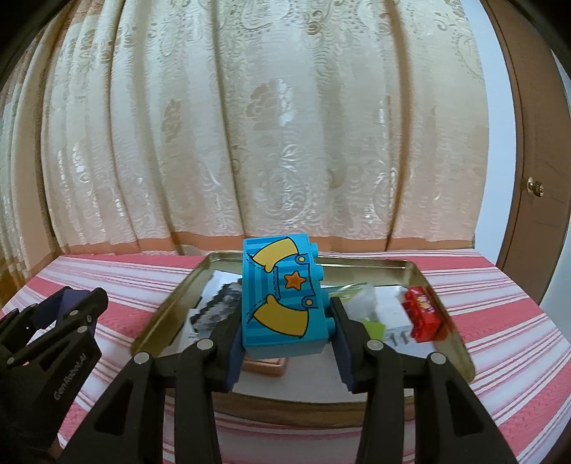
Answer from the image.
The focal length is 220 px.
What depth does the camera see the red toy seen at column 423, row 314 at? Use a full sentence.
The red toy seen at column 423, row 314 appears at a camera distance of 19 centimeters.

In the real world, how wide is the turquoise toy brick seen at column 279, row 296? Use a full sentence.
The estimated width of the turquoise toy brick seen at column 279, row 296 is 4 centimeters.

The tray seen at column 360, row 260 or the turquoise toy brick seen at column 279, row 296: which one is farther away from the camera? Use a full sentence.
Looking at the tray seen at column 360, row 260 and the turquoise toy brick seen at column 279, row 296, the one further back is the tray.

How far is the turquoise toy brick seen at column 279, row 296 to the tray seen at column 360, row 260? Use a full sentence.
The distance from the turquoise toy brick seen at column 279, row 296 to the tray seen at column 360, row 260 is 21 centimeters.

